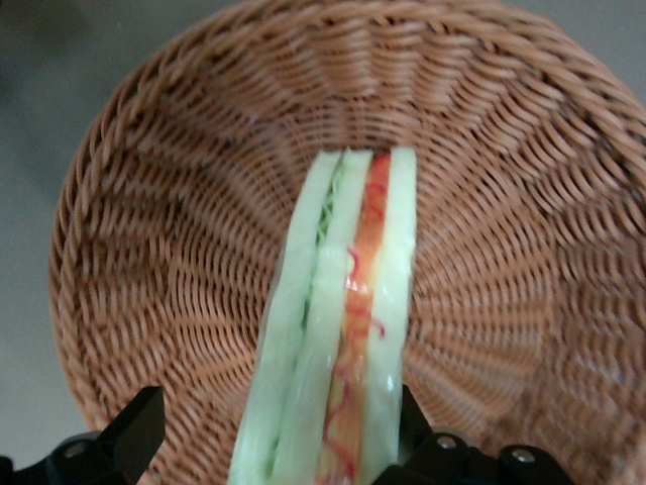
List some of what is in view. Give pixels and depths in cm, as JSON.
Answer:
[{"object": "sandwich", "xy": [338, 333], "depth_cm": 13.7}]

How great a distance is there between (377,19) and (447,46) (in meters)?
0.030

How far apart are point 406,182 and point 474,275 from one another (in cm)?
7.2

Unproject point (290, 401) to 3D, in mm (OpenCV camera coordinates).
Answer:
(-12, 51, 129)

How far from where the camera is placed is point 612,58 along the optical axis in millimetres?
190

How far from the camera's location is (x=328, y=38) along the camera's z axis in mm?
161

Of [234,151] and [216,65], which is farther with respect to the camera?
[234,151]

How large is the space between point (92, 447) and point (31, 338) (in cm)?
20.5

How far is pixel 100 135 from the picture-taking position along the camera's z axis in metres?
0.171

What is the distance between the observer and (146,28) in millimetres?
213

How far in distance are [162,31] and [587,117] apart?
0.212m

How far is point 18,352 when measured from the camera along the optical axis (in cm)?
26.6

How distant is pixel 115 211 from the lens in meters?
0.192

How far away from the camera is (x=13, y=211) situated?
0.245 metres

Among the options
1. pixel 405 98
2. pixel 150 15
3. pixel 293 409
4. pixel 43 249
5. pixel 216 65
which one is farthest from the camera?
pixel 43 249

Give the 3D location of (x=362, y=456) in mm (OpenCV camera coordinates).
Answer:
(11, 65, 121)

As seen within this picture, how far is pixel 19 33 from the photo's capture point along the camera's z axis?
8.75 inches

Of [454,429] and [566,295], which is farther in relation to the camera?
[454,429]
